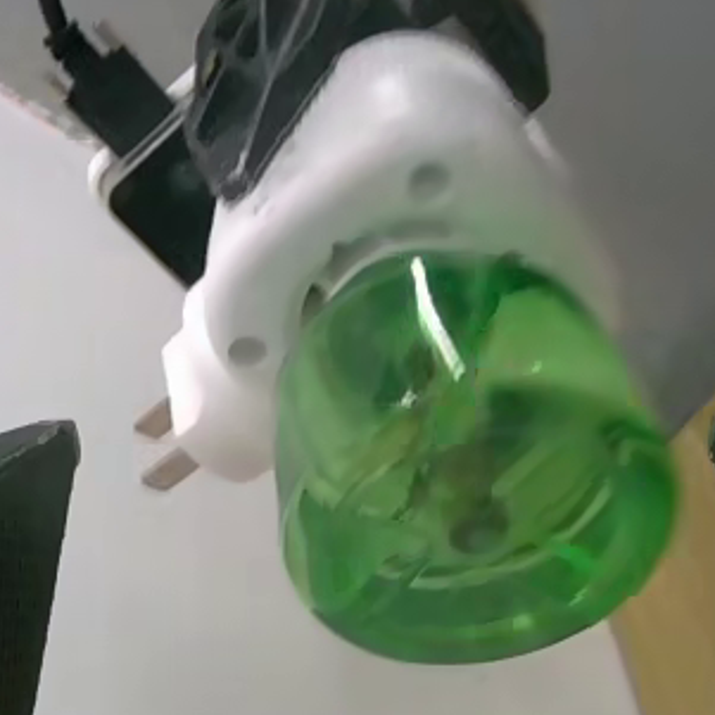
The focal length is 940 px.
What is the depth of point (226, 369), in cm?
13.8
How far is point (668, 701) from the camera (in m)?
0.450
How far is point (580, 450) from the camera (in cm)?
10.4
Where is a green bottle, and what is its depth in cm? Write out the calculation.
Pixel: (478, 481)
Endpoints: (476, 255), (476, 661)
Apparent size = 661 - 255 = 406 px
Actual size ~ 5.0 cm
Depth = focal length * actual size / apparent size = 940 * 5.0 / 406 = 11.6 cm
